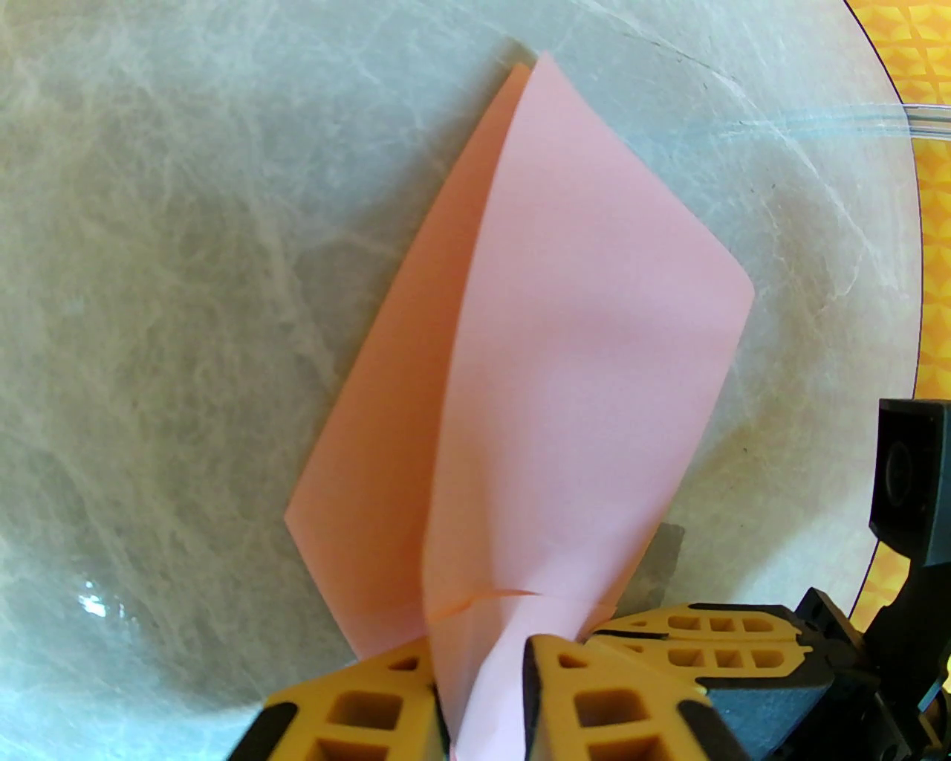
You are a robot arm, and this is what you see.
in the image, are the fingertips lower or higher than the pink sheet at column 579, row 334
The fingertips are lower in the image.

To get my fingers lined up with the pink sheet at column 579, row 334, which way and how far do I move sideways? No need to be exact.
For the pink sheet at column 579, row 334: 3 centimeters to the right.

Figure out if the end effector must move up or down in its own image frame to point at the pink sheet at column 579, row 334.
Move the hand up.

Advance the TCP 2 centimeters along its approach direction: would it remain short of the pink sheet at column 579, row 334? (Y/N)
Y

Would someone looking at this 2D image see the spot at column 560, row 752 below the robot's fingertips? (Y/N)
Y.

